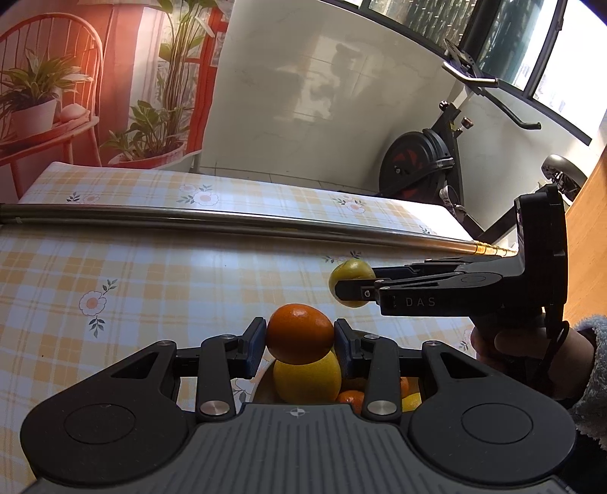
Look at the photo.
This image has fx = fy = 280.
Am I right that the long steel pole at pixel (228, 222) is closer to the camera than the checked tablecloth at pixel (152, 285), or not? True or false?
False.
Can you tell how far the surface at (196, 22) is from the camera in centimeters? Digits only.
66.2
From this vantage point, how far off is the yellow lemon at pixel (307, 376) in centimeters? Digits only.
19.6
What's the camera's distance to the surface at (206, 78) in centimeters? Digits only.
87.9
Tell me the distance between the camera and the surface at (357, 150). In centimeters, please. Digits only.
153.2
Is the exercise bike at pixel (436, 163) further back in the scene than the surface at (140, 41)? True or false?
True.
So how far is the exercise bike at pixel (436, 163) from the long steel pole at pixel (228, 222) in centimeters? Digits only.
108.9
